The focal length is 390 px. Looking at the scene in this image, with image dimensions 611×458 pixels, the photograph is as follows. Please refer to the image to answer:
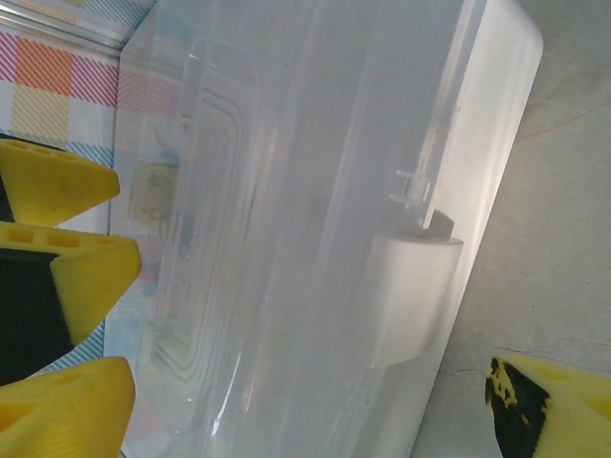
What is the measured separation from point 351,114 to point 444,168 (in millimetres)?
93

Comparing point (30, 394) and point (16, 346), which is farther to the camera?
point (16, 346)

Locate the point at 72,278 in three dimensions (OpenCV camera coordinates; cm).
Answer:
(-7.6, 1.6, 12.6)

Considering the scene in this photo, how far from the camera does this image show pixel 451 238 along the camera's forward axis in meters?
0.182

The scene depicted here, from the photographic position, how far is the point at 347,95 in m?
0.262

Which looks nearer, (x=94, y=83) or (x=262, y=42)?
(x=262, y=42)

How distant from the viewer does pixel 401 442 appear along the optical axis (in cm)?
20.9

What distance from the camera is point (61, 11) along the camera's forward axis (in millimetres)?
687

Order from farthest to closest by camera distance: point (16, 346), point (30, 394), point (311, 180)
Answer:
1. point (311, 180)
2. point (16, 346)
3. point (30, 394)

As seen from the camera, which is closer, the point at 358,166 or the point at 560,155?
the point at 560,155

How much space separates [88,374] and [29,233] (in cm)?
7.7

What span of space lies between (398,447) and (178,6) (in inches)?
22.63

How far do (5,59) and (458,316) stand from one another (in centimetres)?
85.5

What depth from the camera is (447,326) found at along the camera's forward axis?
196 millimetres

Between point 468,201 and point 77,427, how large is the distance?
17.1 centimetres

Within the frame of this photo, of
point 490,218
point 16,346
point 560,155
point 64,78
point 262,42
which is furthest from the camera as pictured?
point 64,78

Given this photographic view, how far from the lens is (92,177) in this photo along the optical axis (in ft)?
0.743

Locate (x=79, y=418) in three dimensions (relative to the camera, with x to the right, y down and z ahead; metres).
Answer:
(-0.043, 0.036, 0.072)

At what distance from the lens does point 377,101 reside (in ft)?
0.775

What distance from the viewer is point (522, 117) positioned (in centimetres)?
17.7

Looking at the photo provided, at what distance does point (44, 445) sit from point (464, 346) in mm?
180

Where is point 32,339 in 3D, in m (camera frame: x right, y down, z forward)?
(-0.089, 0.036, 0.124)

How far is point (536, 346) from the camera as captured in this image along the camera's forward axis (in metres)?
0.168
